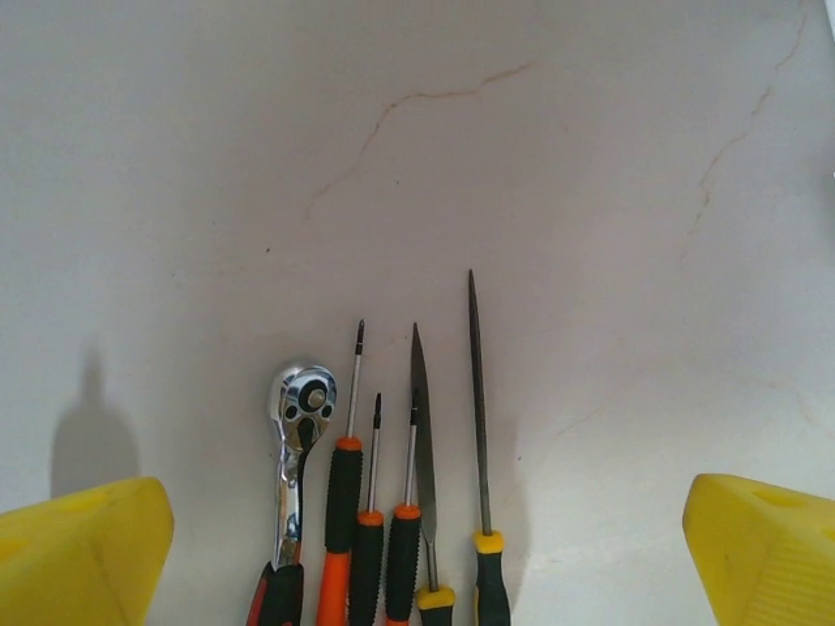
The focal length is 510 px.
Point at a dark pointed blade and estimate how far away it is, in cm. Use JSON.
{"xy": [424, 466], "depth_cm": 22.3}
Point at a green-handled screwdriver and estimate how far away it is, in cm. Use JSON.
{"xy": [491, 596], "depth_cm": 21.5}
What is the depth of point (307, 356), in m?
0.219
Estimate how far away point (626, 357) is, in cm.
23.9
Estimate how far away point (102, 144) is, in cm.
20.9
